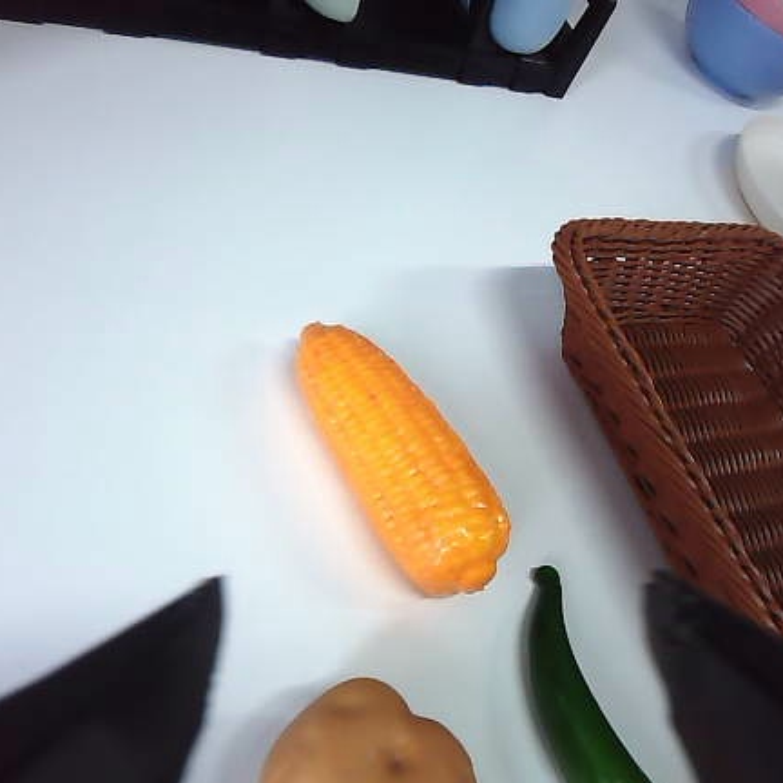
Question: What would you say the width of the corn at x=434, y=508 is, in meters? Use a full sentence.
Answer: The corn at x=434, y=508 measures 0.047 m across.

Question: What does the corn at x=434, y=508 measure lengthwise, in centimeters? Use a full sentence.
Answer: The overall length of the corn at x=434, y=508 works out to 14.1 cm.

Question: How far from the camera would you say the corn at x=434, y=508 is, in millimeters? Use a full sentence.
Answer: Along the camera's viewing axis, the corn at x=434, y=508 is 318 mm out.

